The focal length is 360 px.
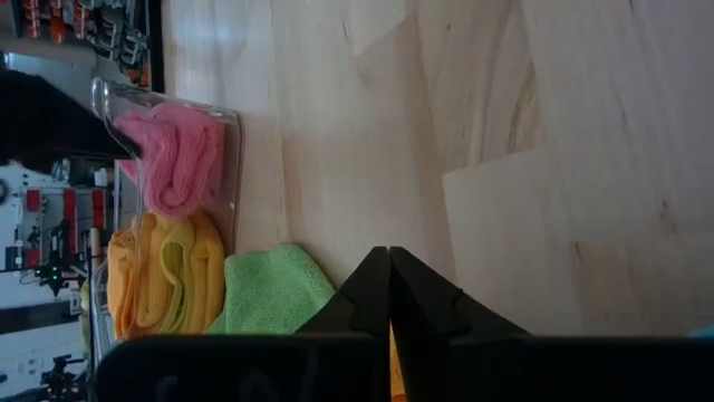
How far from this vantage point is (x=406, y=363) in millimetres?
82

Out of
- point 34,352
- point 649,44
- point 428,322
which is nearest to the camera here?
point 428,322

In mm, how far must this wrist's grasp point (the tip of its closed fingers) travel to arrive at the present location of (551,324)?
60

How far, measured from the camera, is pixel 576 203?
0.380ft

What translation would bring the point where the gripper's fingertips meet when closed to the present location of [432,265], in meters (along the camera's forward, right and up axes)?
(0.052, 0.022, -0.008)

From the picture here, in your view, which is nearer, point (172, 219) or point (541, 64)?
point (541, 64)

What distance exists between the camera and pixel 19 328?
2850mm

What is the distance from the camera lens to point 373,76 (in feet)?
0.631

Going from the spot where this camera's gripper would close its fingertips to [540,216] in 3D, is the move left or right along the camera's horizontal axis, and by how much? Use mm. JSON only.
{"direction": "right", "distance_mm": 53}

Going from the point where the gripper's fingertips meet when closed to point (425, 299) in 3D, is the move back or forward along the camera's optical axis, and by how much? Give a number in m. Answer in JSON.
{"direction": "back", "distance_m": 0.038}

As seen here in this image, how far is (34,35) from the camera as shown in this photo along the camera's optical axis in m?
2.661

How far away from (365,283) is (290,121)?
20.5 centimetres

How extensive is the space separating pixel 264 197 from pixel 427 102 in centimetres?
17.4

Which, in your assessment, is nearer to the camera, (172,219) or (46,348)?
(172,219)

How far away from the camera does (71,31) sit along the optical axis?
2.654 meters

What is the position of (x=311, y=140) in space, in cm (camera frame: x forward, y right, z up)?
(23.9, -3.1, 4.2)

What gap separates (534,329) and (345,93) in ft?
0.507

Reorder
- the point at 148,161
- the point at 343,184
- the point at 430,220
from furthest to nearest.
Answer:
the point at 148,161
the point at 343,184
the point at 430,220

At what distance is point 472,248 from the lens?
145 millimetres

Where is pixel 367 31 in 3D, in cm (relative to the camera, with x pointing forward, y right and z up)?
(19.5, 0.4, 9.3)

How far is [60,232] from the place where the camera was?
3089 mm

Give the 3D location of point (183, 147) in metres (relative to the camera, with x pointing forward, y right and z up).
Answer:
(0.306, -0.150, 0.048)

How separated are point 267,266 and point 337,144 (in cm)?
11.3

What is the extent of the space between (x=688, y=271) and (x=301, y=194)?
20.1cm

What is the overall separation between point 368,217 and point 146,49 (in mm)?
597

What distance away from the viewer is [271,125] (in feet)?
0.934

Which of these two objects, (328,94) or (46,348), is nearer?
(328,94)
